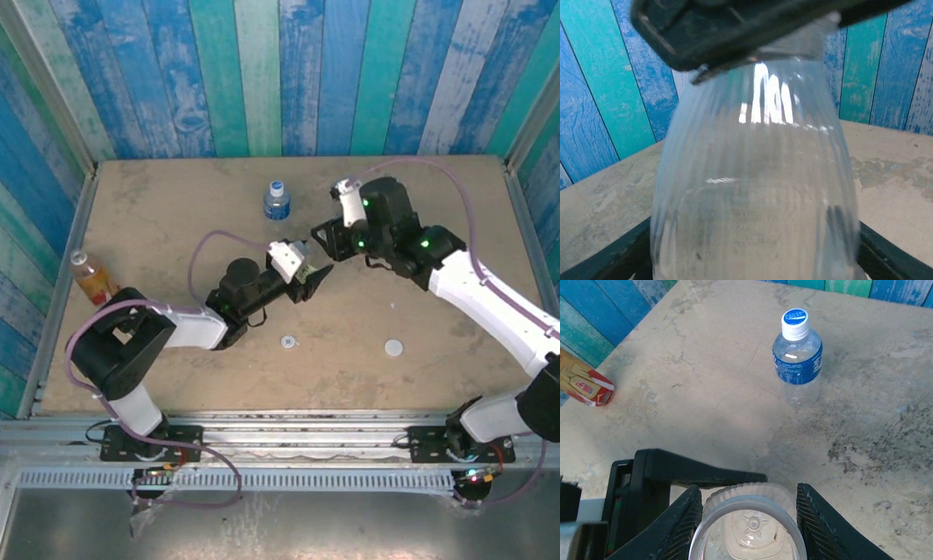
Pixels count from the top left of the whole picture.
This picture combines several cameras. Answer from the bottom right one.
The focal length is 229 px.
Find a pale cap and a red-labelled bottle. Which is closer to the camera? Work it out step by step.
Pale cap: pixel (749, 525), depth ≈ 12.0 cm
Red-labelled bottle: pixel (583, 385), depth ≈ 45.2 cm
Depths: 12.0 < 45.2
Closer: pale cap
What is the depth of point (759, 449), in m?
0.364
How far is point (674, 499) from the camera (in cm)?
35.4
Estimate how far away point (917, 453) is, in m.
0.302
